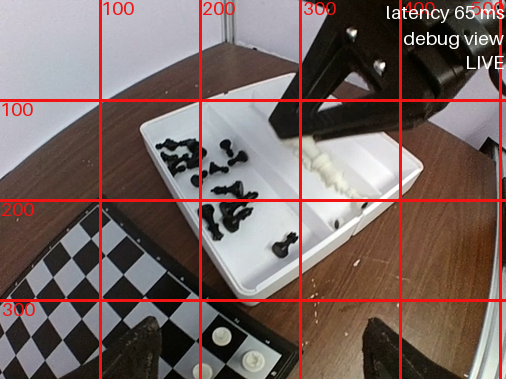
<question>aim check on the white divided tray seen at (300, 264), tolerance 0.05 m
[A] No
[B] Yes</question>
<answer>[A]</answer>
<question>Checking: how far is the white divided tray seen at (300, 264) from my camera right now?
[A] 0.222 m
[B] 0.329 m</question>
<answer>[A]</answer>
